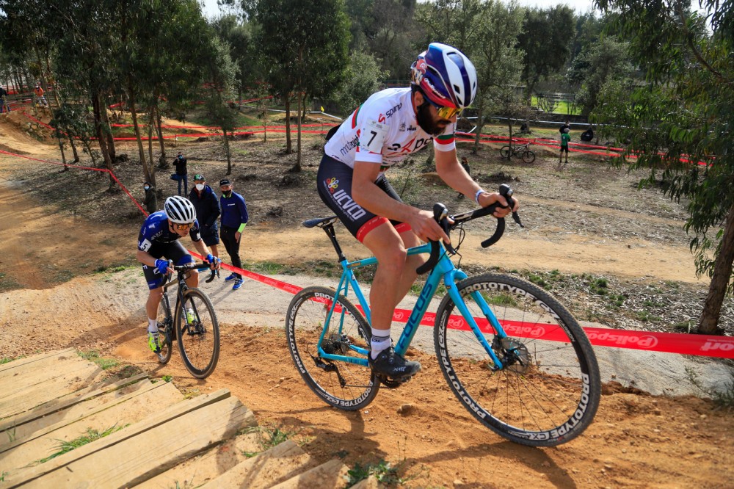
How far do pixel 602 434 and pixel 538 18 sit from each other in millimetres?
50618

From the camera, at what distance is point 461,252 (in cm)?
1363

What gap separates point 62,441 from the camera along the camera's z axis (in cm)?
388

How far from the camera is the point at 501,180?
24000 mm

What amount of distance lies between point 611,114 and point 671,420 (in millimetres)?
5922

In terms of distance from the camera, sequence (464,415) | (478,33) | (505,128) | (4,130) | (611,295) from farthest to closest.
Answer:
(505,128) → (4,130) → (478,33) → (611,295) → (464,415)

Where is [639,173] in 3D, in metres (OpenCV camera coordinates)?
(16.01, -4.16, 26.58)

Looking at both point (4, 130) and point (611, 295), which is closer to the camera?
point (611, 295)

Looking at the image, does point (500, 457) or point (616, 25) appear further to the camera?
point (616, 25)

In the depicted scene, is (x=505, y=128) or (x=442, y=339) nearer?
(x=442, y=339)

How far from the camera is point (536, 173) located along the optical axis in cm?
2628

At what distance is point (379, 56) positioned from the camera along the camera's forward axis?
6372 cm

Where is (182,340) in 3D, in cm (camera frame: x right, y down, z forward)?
(-257, 133, 630)

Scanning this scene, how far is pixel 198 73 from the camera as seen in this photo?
21.6 meters

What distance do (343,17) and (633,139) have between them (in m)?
19.0

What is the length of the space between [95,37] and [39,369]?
1697cm

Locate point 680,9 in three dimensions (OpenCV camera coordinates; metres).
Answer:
(4.78, -3.58, 6.89)

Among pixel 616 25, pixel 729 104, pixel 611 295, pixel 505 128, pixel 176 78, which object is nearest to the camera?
pixel 729 104

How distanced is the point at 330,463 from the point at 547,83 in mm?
60410

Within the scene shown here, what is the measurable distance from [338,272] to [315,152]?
2016 centimetres

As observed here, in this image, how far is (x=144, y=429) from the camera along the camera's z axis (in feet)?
11.9

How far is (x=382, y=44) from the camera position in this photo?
209 feet

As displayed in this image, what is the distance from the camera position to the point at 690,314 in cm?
942
